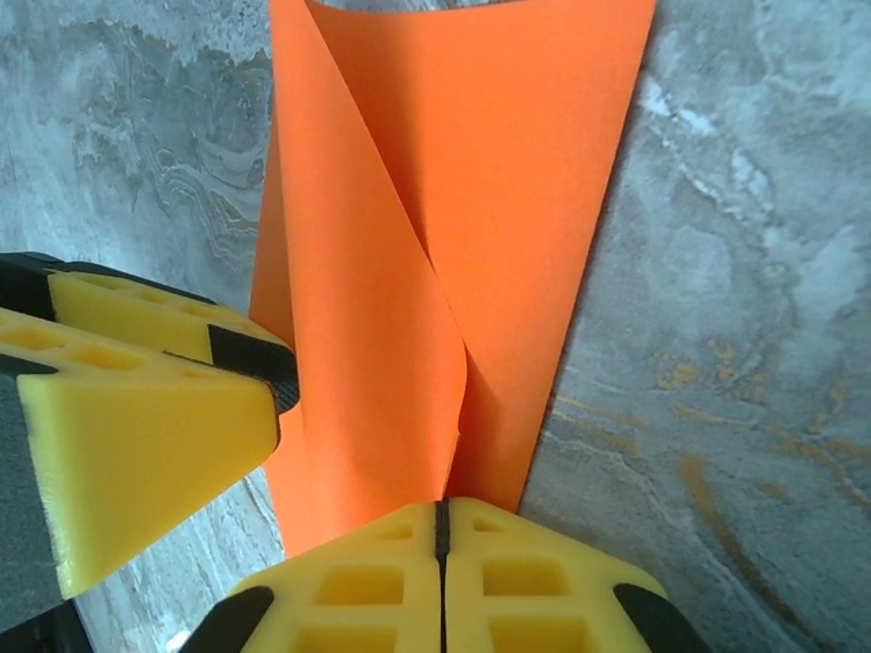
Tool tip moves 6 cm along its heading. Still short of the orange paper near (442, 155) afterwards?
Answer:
No
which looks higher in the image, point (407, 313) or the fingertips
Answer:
Point (407, 313)
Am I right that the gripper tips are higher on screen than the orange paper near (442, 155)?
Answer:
No
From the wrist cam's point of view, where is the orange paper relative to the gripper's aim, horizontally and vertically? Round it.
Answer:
Left by 0 cm; up by 6 cm
